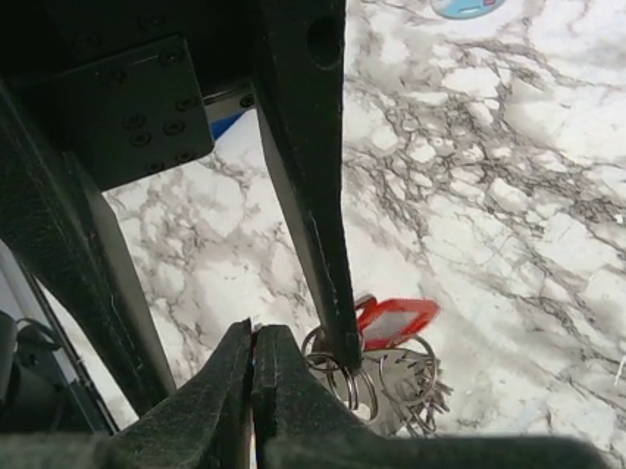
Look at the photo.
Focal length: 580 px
Tell me the distance between the camera and the surface at column 520, row 397. In millimetres, please. Just the number.

390

Tell me the distance between the camera and the surface at column 275, row 140. In millimetres, please. Just the number.

131

Tell me the distance between the camera and the surface at column 202, row 243. In millimetres, please. Just the number.

553

Tell me the distance between the camera and the surface at column 578, row 400. In millimetres, please. Just the number.

379

Tell me the distance between the camera and the surface at column 294, row 312. In millimetres, please. Just the number.

479

